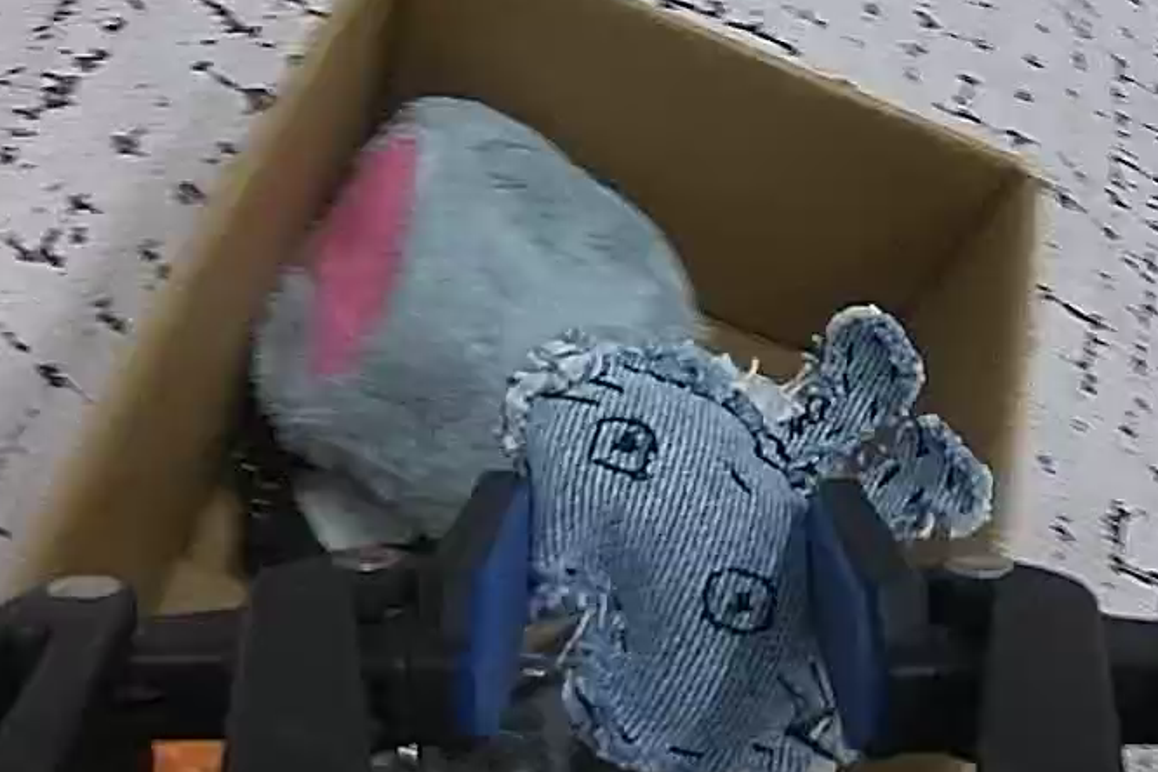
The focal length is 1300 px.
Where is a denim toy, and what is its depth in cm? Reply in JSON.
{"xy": [670, 470], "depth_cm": 14.8}
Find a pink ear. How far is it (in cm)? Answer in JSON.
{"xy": [360, 242], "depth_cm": 24.8}
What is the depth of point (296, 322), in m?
0.251
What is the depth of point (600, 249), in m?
0.260
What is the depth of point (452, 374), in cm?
23.6
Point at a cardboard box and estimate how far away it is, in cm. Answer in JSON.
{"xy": [795, 195], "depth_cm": 30.0}
